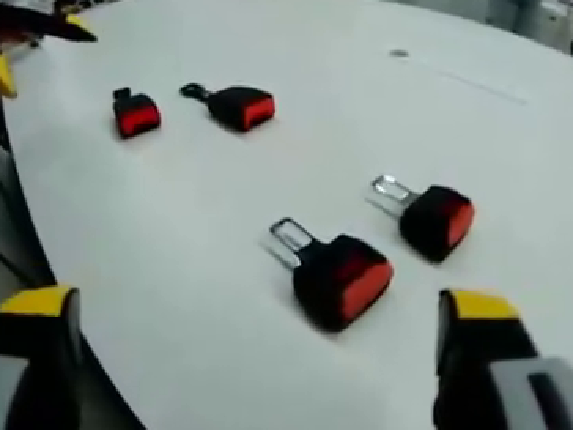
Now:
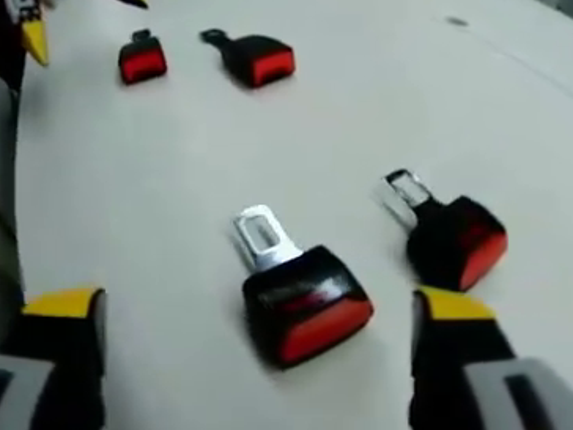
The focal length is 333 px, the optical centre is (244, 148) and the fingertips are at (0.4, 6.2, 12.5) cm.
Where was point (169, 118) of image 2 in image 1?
[174, 164]
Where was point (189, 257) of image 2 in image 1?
[234, 265]
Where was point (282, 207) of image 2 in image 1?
[299, 215]
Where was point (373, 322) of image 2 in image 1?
[394, 279]
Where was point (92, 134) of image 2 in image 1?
[107, 183]
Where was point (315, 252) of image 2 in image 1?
[341, 239]
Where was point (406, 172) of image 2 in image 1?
[385, 176]
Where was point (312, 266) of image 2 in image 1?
[344, 248]
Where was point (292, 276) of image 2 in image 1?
[331, 255]
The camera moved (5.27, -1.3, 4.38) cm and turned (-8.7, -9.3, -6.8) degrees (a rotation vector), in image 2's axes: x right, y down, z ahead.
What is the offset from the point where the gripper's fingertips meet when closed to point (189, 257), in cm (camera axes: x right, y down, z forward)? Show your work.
Match in image 1: (234, 265)
Lens distortion: small
Without the rotation = (234, 265) rotated by (8.7, 9.3, 6.8) degrees = (277, 212)
Disparity in x = 277 - 189 = 88 px
Pixels from centre = 277 - 244 = 33 px
Depth = (focal length × move right - pixels from centre × move ahead) / disparity = (333 × 5.27 - 33 × 4.38) / 88 = (1754.91 - 144.54) / 88 = 1610.37 / 88 = 18.3 cm
Right of the camera ≈ -3.1 cm
Down from the camera ≈ 6.3 cm
From the fingertips = (right, down, depth) - fingertips = (-3.1, 6.3, 18.3) - (0.4, 6.2, 12.5) = (-3.5, 0.1, 5.8) cm
Between the fingers? no
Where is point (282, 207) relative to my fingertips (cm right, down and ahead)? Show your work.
Match in image 1: (299, 215)
Lens distortion: small
Without the rotation = (299, 215) rotated by (8.7, 9.3, 6.8) degrees = (349, 175)
Disparity in x = 349 - 282 = 67 px
Pixels from centre = 349 - 244 = 105 px
Depth = (focal length × move right - pixels from centre × move ahead) / disparity = (333 × 5.27 - 105 × 4.38) / 67 = (1754.91 - 459.9) / 67 = 1295.01 / 67 = 19.3 cm
Right of the camera = (x - centre x) × depth / focal length = (282 - 244) × 19.3 / 333 = 2.2 cm
Down from the camera = (y - centre y) × depth / focal length = (207 - 148) × 19.3 / 333 = 3.4 cm
From the fingertips = (right, down, depth) - fingertips = (2.2, 3.4, 19.3) - (0.4, 6.2, 12.5) = (1.8, -2.8, 6.8) cm
Between the fingers? no
